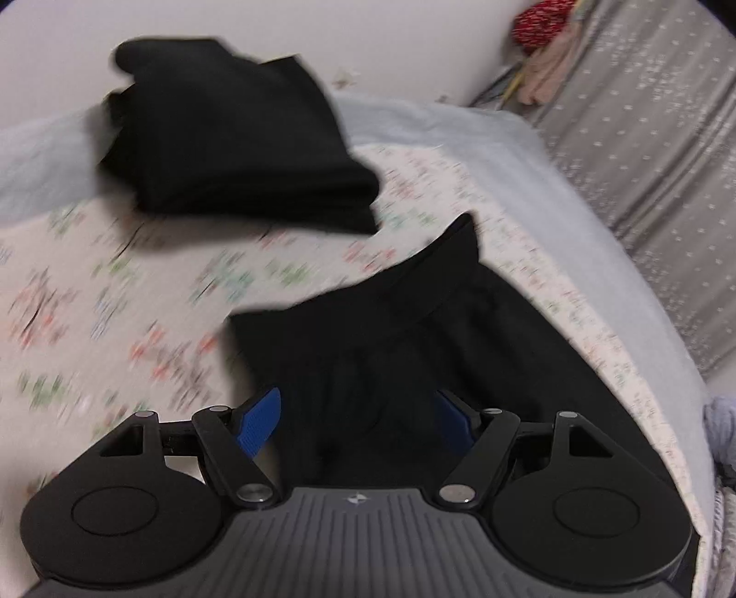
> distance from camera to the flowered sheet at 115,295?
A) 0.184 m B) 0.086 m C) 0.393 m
A)
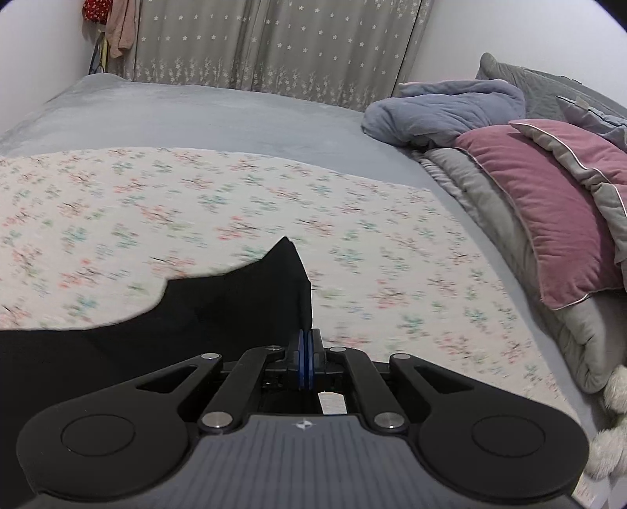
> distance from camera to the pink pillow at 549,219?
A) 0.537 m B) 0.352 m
B)
